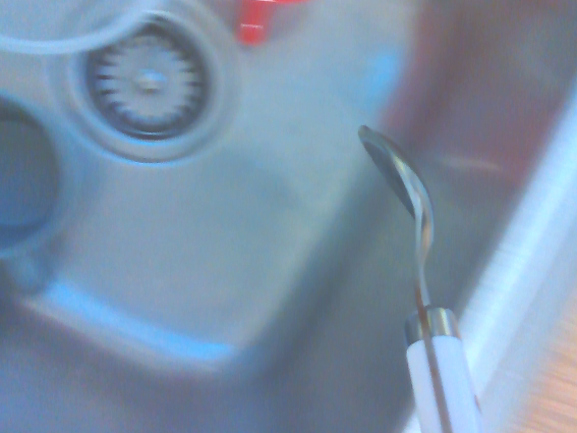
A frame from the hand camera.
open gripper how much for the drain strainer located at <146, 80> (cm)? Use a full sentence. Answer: The real width of the drain strainer located at <146, 80> is roughly 8cm.
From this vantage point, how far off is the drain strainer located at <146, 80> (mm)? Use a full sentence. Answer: From the viewpoint of this photo, the drain strainer located at <146, 80> is 427mm away.
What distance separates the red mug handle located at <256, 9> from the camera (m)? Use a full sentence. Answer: Seen from the camera, the red mug handle located at <256, 9> lies at a depth of 0.38m.
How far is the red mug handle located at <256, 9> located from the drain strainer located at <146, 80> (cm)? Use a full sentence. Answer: Between the red mug handle located at <256, 9> and the drain strainer located at <146, 80>, the distance is 10cm.
